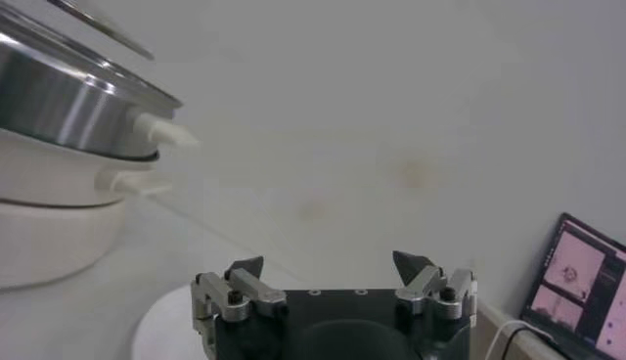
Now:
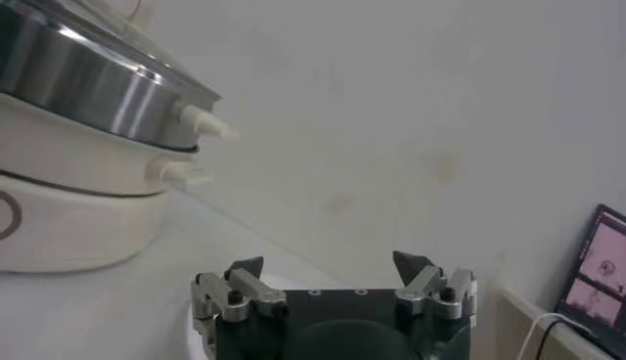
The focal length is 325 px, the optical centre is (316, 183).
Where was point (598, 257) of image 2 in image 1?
[561, 264]
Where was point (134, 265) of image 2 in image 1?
[89, 277]
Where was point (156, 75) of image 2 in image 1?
[108, 85]
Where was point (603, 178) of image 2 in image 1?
[567, 188]
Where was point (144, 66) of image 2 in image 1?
[93, 75]
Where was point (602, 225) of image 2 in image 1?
[565, 233]
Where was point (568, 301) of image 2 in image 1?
[533, 308]
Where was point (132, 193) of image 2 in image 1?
[83, 204]
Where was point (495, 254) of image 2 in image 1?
[464, 262]
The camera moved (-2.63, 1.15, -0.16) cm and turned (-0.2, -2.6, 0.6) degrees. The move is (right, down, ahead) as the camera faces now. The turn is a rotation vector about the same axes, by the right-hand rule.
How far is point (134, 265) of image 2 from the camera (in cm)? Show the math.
In image 1: (89, 277)
Lens distortion: small
With the camera's turn undone = (89, 277) rotated by (0.2, 2.6, -0.6) degrees = (111, 275)
Parallax in x = 111 - 134 = -23 px
Pixels from centre = 111 - 316 = -205 px
Depth = (focal length * move right - pixels from centre * move ahead) / parallax = (325 * (-2.63) - (-205) * (-0.16)) / (-23) = (-854.75 - 32.8) / (-23) = -887.55 / (-23) = 38.6 cm
